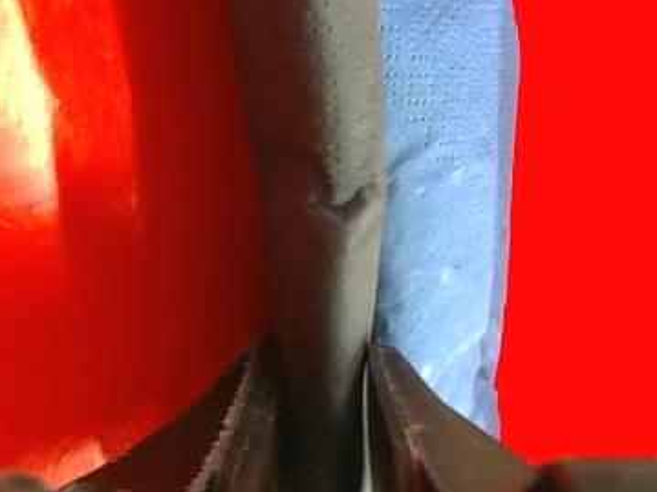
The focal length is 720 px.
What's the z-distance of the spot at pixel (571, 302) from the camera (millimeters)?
185 mm
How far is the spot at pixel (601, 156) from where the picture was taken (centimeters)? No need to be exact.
16 cm
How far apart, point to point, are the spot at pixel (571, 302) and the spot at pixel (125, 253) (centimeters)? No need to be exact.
12 cm
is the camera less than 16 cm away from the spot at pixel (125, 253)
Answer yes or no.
yes
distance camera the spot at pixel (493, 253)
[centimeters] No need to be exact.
17 cm
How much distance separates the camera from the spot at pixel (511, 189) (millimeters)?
173 mm
